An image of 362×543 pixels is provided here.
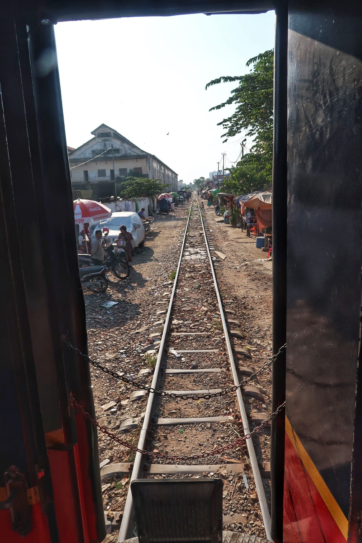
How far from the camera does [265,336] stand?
694 centimetres

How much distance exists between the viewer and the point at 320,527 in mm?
1438

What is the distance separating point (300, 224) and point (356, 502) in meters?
1.00

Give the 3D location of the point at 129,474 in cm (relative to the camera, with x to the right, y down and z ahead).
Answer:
(-52, 203, 359)

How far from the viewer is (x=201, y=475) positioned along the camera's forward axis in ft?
11.5

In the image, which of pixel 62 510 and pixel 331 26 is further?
pixel 62 510

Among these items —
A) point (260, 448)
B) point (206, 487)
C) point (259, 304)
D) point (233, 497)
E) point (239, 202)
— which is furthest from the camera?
point (239, 202)

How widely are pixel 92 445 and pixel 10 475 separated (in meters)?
1.00

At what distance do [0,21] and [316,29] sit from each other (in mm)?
1274

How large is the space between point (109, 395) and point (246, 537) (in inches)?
118

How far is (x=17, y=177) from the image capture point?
64.9 inches

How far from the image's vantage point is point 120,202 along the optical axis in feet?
77.3

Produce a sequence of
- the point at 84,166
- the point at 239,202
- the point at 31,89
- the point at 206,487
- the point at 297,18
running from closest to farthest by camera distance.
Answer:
the point at 297,18 → the point at 31,89 → the point at 206,487 → the point at 239,202 → the point at 84,166

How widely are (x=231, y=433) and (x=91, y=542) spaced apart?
1983 mm

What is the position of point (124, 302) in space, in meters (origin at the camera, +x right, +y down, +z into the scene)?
(-1.50, 0.83, 9.44)

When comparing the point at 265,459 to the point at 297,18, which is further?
the point at 265,459

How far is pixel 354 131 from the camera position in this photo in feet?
3.47

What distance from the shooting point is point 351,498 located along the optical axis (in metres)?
1.10

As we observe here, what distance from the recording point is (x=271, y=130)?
12227 mm

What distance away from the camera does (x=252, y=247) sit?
16.7 meters

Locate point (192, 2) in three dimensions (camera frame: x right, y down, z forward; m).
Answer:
(0.06, -1.41, 1.88)

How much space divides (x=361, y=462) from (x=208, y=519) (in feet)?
5.32

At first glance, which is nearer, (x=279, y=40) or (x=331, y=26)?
(x=331, y=26)
